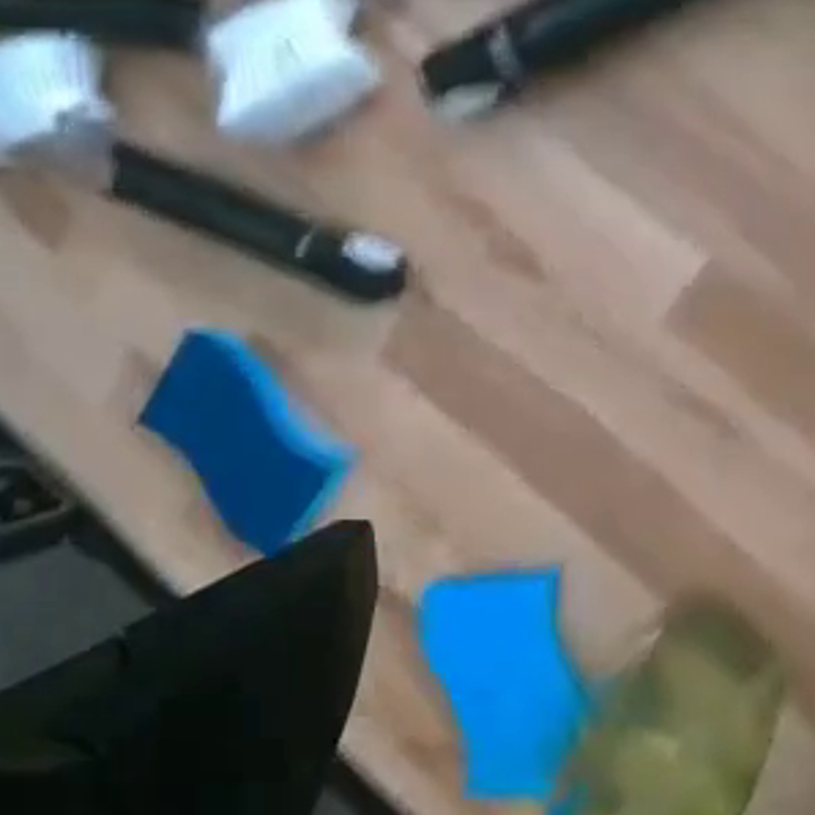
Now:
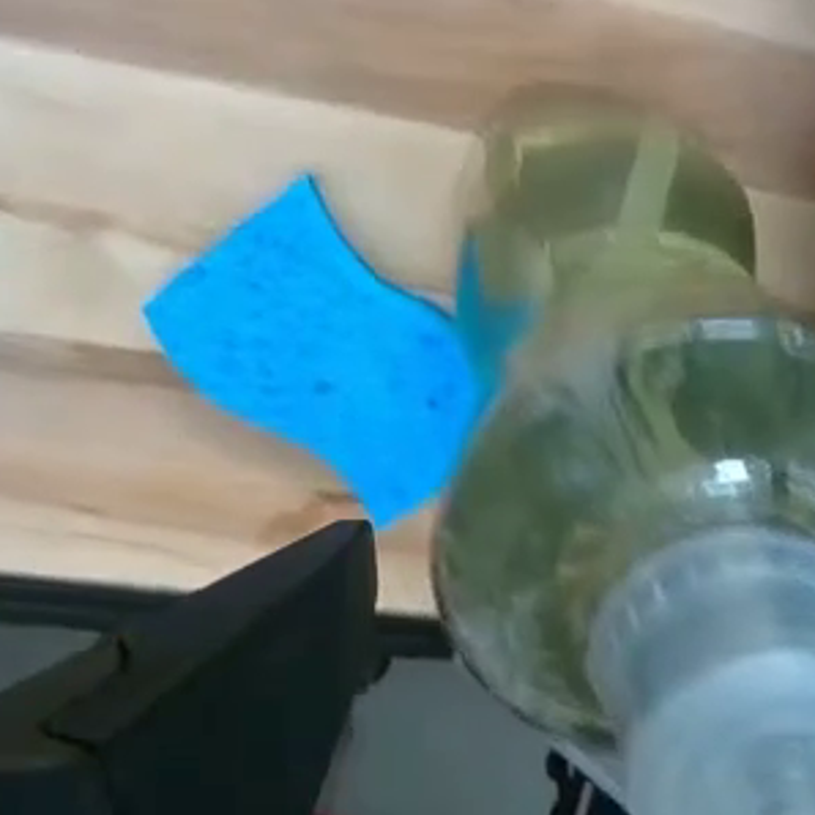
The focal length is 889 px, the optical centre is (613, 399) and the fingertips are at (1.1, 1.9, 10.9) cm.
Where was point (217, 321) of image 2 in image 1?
[456, 615]
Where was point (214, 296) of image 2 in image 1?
[464, 602]
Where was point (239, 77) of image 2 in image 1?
[549, 498]
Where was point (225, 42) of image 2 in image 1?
[556, 479]
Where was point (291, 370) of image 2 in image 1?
[476, 664]
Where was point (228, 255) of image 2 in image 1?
[484, 585]
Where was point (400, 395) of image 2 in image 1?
[528, 717]
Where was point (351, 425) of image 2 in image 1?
[488, 714]
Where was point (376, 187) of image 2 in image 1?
[590, 594]
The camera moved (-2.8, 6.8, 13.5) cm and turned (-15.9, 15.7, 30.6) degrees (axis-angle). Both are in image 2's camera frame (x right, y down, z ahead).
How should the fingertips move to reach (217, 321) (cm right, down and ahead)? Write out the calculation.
Same point in image 1: (456, 615)
Lens distortion: small
Corrected for the turn = (456, 615) rotated by (15.9, -15.7, -30.6) degrees = (284, 497)
Shift in y = 497 - 321 = 176 px
Pixels from centre = 497 - 399 = 98 px
Depth = (focal length · move down - pixels from centre · move ahead) / shift = (889 · 6.8 - 98 · 13.5) / 176 = (6045.2 - 1323) / 176 = 4722.2 / 176 = 26.8 cm
Right of the camera = (x - centre x) · depth / focal length = (217 - 613) · 26.8 / 889 = -11.9 cm
Down from the camera = (y - centre y) · depth / focal length = (321 - 399) · 26.8 / 889 = -2.4 cm
Offset = (right, down, depth) - fingertips = (-11.9, -2.4, 26.8) - (1.1, 1.9, 10.9) = (-13.0, -4.3, 15.9) cm
Between the fingers? no
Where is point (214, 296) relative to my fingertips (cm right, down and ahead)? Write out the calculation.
Same point in image 1: (464, 602)
Lens distortion: small
Corrected for the turn = (464, 602) rotated by (15.9, -15.7, -30.6) degrees = (284, 482)
Shift in y = 482 - 296 = 186 px
Pixels from centre = 482 - 399 = 83 px
Depth = (focal length · move down - pixels from centre · move ahead) / shift = (889 · 6.8 - 83 · 13.5) / 186 = (6045.2 - 1120.5) / 186 = 4924.7 / 186 = 26.5 cm
Right of the camera = (x - centre x) · depth / focal length = (214 - 613) · 26.5 / 889 = -11.9 cm
Down from the camera = (y - centre y) · depth / focal length = (296 - 399) · 26.5 / 889 = -3.1 cm
Offset = (right, down, depth) - fingertips = (-11.9, -3.1, 26.5) - (1.1, 1.9, 10.9) = (-13.0, -5.0, 15.6) cm
Between the fingers? no
